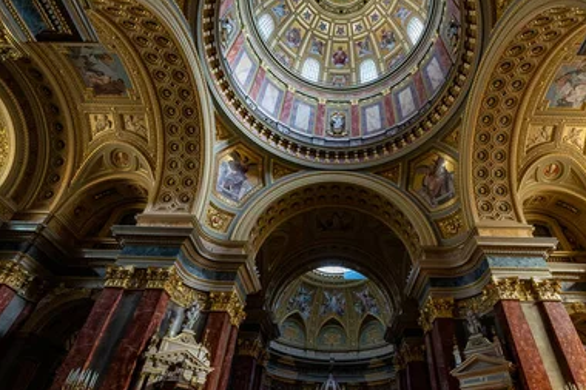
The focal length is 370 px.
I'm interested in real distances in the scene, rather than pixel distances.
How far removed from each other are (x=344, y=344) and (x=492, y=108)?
73.9 ft

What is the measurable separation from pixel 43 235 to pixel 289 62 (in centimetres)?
1357

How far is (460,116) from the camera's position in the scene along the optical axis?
13352 mm

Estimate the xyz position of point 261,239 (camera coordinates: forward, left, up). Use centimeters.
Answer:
(1650, 124, -195)

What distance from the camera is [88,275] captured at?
47.4 ft

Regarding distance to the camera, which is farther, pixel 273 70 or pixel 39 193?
pixel 273 70

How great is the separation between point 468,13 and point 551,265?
9.37 metres

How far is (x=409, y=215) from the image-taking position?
14528 millimetres

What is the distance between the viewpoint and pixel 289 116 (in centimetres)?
1830

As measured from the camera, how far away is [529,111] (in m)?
12.2

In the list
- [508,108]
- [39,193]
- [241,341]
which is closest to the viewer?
[508,108]

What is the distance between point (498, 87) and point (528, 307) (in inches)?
290

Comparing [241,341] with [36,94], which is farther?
[241,341]

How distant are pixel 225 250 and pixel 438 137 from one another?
31.1 feet

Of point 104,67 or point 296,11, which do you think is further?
point 296,11

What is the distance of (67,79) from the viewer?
13.7 metres

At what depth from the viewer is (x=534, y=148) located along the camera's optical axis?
12.8 meters

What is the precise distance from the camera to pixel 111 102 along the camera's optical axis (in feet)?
46.5

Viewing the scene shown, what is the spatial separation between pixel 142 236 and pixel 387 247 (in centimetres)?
1191

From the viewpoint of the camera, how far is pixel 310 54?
20920 millimetres

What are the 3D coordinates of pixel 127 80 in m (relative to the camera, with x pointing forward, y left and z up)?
(13.57, 5.61, 3.99)

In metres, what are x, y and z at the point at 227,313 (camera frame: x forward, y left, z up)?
(13.01, 2.11, -4.04)

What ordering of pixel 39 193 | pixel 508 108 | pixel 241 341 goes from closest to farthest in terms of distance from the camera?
pixel 508 108, pixel 39 193, pixel 241 341
